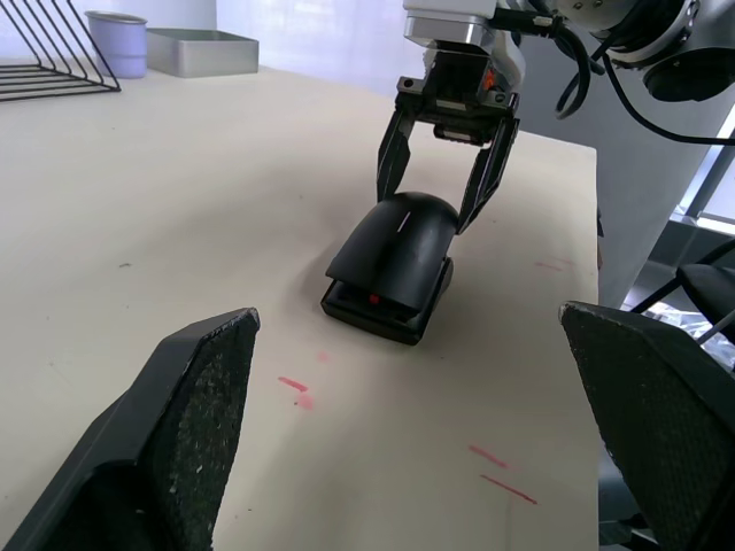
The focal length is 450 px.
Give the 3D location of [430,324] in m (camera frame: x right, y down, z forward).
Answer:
(0.034, 0.026, 0.251)

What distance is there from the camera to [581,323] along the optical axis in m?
0.095

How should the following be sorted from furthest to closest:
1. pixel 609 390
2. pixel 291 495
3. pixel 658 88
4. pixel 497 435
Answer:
pixel 658 88 → pixel 497 435 → pixel 291 495 → pixel 609 390

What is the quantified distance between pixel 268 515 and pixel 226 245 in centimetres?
18.5

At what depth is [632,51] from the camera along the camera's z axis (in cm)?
32.1

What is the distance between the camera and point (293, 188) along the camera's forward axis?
0.383 m

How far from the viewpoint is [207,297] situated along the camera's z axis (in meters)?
0.240

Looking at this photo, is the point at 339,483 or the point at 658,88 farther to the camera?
the point at 658,88

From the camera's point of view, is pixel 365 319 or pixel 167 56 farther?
pixel 167 56

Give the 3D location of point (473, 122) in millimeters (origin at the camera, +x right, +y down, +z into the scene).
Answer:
(66, -99, 284)

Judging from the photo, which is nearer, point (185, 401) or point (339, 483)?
point (185, 401)

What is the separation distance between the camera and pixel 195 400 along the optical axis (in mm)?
68

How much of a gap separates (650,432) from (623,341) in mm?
15

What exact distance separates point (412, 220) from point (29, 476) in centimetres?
20.4

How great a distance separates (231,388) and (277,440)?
9.5 cm

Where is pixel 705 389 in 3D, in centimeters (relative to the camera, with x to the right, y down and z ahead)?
(4.7, 1.6, 6.2)

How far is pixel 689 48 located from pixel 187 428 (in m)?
0.410

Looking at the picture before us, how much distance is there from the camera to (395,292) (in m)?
0.225

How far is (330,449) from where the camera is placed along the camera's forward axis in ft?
0.561

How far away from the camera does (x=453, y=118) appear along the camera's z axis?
28.9cm

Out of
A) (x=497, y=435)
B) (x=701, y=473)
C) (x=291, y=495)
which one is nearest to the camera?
(x=701, y=473)

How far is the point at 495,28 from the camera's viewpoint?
0.750 feet

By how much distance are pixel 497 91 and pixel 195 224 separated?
0.700ft
